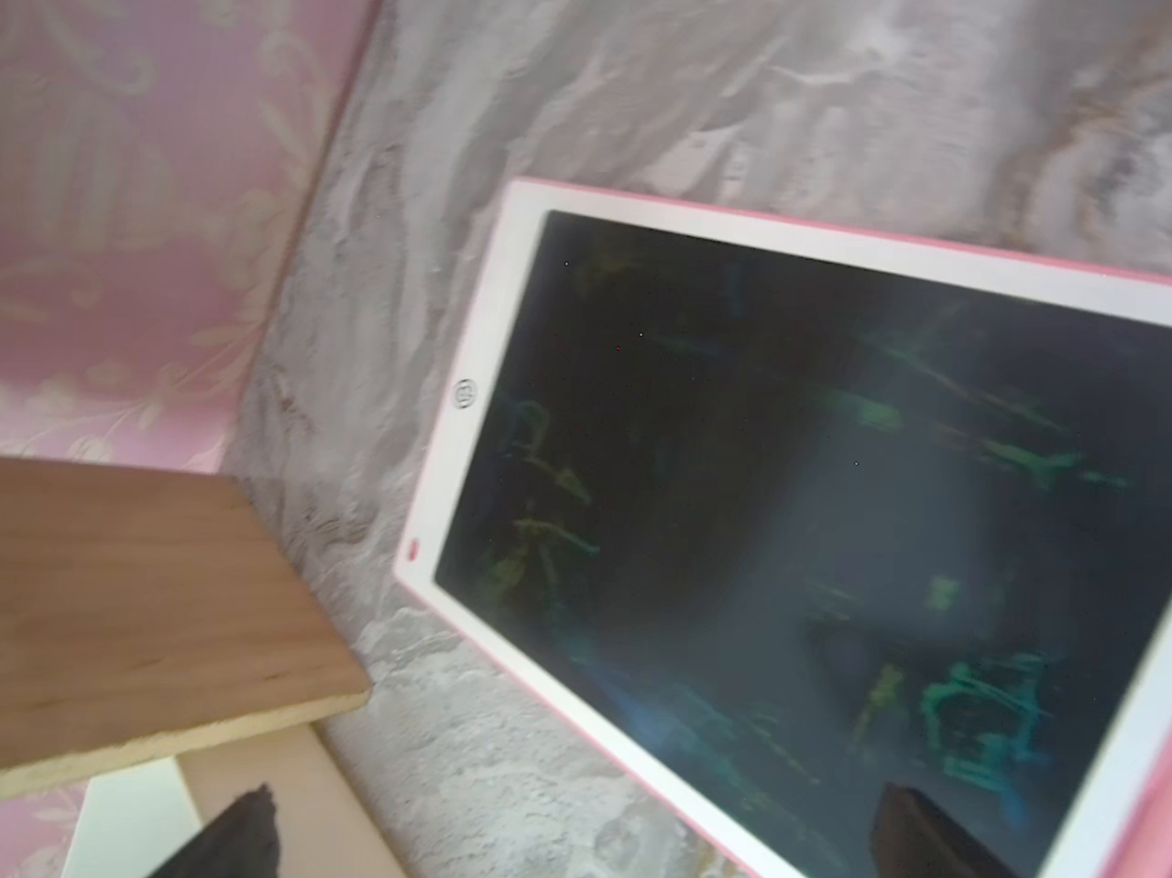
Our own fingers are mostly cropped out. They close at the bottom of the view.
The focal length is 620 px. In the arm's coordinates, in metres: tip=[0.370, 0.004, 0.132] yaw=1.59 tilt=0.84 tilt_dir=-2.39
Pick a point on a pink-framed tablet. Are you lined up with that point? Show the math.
Pink-framed tablet: pixel (855, 507)
Going straight down, the gripper lands at: (810, 697)
Error right in the image ≈ 0.016 m
Error up in the image ≈ 0.055 m
Image right, in the arm's axes = (cos(yaw), sin(yaw)) = (cos(1.59), sin(1.59)) = (-0.019, 1.000)
Image up, in the arm's axes = (-sin(yaw), cos(yaw)) = (-1.000, -0.019)
Move = error right × image right + error up × image up = 0.016 × (-0.019, 1.000) + 0.055 × (-1.000, -0.019) = (-0.055, 0.015) m
New position = tip + move = (0.370, 0.004) + (-0.055, 0.015) = (0.315, 0.019) m
Length of the move = √((-0.055)² + 0.015²) = 0.057 m
Lined up (within 0.02 m)? 0.057 ≥ 0.02, so no
